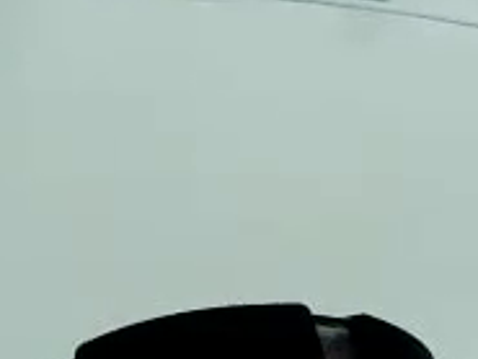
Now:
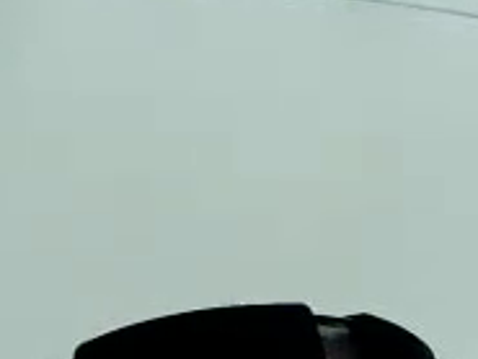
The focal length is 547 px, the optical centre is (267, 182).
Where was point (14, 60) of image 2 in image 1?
[16, 68]
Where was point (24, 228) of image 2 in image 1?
[26, 234]
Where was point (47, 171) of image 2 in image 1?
[49, 178]
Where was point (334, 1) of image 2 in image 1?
[335, 9]
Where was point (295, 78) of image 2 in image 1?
[296, 87]
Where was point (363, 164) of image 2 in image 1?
[363, 171]
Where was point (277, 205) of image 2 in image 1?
[278, 212]
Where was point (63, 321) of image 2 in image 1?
[64, 326]
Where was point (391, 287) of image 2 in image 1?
[392, 294]
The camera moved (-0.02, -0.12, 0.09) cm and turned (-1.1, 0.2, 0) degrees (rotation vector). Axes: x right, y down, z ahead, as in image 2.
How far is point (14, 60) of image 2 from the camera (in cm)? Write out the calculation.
In image 1: (16, 68)
Lens distortion: too large to triangulate
Depth by eye ≈ 29.1 cm
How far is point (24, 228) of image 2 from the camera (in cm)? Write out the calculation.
In image 1: (26, 234)
Lens distortion: too large to triangulate
Depth by eye ≈ 19.5 cm
